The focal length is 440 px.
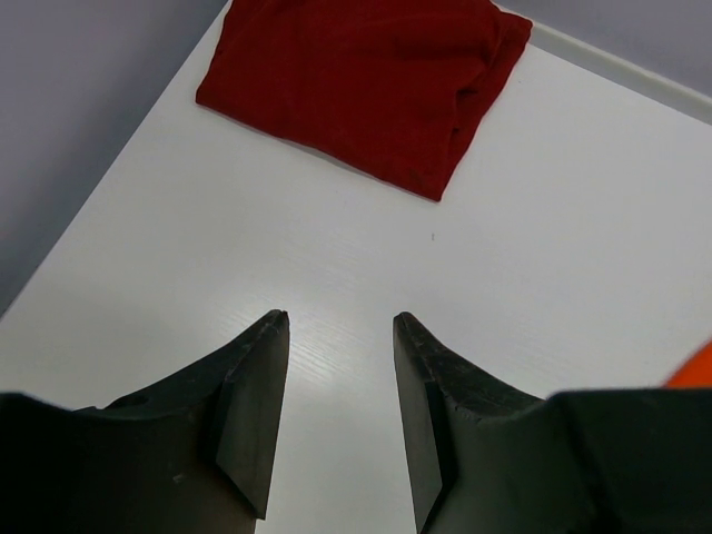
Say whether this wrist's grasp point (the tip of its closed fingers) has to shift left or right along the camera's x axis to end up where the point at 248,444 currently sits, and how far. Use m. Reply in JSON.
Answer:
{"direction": "left", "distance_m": 0.020}

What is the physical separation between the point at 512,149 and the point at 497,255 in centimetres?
10.7

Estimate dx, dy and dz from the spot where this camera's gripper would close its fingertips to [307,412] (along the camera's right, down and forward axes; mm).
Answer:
(-34, 90, 184)

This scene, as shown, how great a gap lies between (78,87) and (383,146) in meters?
0.26

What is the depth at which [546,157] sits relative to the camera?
409 mm

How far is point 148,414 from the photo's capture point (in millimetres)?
65

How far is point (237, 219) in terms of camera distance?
1.216 feet

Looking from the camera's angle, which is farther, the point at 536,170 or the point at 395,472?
the point at 536,170

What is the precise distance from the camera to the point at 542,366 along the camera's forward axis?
1.168 ft

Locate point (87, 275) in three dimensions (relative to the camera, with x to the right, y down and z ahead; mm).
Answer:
(-221, 2, 351)

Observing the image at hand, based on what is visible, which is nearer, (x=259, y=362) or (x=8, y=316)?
(x=259, y=362)

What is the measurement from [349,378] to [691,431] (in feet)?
1.05

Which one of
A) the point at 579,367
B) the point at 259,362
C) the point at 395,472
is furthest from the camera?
the point at 579,367

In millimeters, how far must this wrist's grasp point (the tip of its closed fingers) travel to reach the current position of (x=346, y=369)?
203

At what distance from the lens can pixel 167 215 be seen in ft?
1.21

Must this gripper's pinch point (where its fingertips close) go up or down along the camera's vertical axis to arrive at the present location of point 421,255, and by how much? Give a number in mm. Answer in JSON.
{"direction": "up", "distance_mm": 32}

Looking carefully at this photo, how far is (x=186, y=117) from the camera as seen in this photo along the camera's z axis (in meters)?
0.40

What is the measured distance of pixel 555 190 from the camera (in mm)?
400

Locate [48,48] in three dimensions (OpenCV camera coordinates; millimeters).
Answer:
(-230, -166, 319)

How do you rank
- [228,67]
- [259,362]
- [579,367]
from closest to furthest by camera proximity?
1. [259,362]
2. [579,367]
3. [228,67]

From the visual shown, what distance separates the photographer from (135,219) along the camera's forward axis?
367mm

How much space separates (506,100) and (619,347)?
9.85 inches

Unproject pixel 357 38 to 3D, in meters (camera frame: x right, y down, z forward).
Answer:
(-0.001, -0.212, 0.391)

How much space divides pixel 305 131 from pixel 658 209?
33.5 cm

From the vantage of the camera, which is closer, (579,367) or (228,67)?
(579,367)

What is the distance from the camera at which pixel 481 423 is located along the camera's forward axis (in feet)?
0.17

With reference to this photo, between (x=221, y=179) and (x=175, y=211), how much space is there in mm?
48
